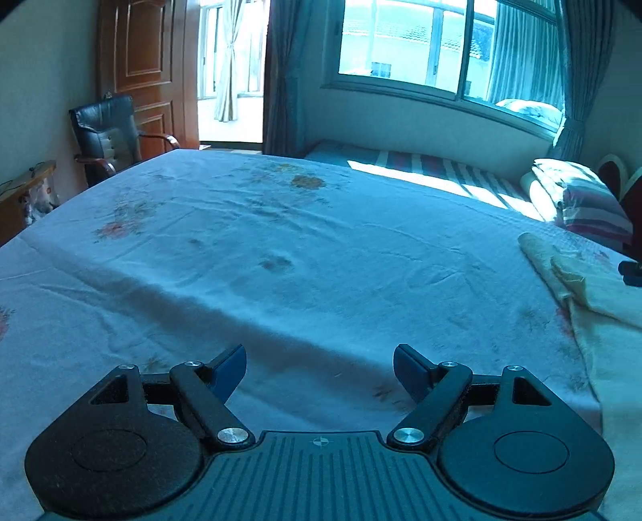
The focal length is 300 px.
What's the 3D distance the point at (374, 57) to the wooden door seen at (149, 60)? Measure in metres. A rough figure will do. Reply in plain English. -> A straight line from the point at (374, 57) to the wooden door seen at (149, 60) would be 1.54 m long.
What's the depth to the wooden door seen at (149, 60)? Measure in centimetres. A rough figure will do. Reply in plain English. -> Relative to the camera, the wooden door seen at (149, 60) sits at a depth of 138 cm.
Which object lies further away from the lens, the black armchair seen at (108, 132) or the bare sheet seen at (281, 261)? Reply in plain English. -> Seen from the camera, of the black armchair seen at (108, 132) and the bare sheet seen at (281, 261) the further one is the black armchair.
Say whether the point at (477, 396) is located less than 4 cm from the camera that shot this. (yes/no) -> no
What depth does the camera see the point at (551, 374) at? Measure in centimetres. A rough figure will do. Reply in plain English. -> The point at (551, 374) lies at roughly 18 cm from the camera.
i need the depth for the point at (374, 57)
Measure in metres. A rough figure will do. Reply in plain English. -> The point at (374, 57) appears at a camera distance of 1.57 m.
